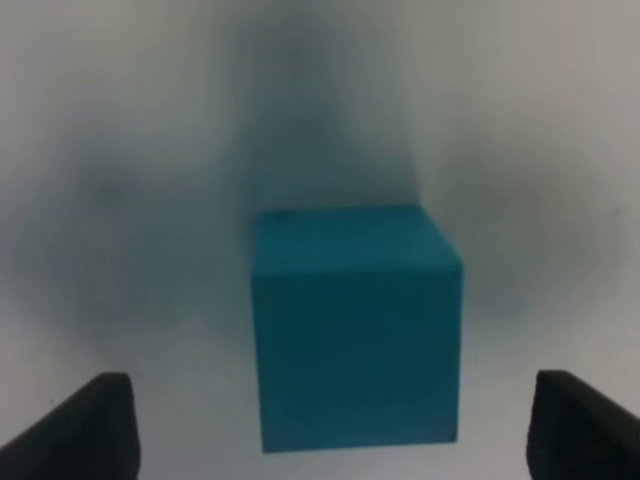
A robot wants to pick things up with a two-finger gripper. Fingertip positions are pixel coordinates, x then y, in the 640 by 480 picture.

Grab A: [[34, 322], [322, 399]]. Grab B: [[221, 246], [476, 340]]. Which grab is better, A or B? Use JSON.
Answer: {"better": "B", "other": "finger_hits_object"}

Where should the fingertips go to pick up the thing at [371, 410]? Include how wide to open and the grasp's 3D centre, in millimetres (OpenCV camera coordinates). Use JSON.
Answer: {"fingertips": [[221, 311], [481, 305]], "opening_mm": 67, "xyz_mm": [8, 19, 158]}

